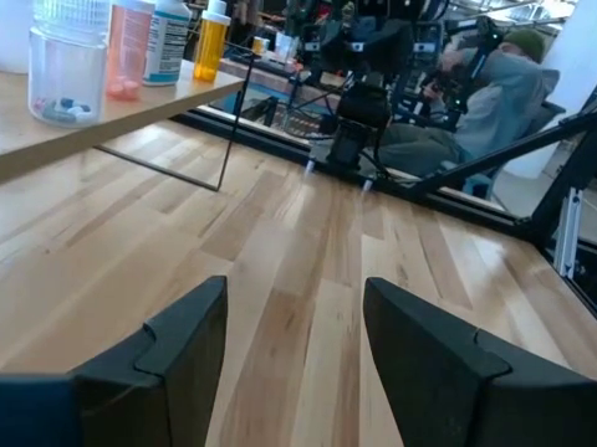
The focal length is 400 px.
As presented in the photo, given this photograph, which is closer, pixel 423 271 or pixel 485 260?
pixel 423 271

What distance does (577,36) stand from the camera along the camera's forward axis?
3077 millimetres

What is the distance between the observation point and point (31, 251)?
32.2 centimetres

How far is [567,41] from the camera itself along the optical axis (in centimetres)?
310.2

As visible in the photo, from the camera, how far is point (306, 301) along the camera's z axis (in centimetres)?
38.7

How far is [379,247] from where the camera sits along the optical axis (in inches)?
21.37

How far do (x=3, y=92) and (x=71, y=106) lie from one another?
56mm

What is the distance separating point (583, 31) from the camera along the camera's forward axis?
10.041 feet

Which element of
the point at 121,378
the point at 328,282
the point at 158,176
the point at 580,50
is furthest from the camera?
the point at 580,50

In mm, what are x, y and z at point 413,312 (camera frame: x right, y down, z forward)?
(23, 18, 85)

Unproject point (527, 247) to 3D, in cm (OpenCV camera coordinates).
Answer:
(39.6, 4.2, 72.8)

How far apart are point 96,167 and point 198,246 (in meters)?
0.196

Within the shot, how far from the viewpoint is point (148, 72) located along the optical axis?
0.999ft

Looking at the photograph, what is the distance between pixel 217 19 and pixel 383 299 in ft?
1.202

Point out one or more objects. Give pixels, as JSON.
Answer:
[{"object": "seated person", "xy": [488, 87]}]

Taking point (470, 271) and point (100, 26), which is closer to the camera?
point (100, 26)

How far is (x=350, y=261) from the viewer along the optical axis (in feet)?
1.592

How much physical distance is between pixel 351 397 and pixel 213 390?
0.784ft
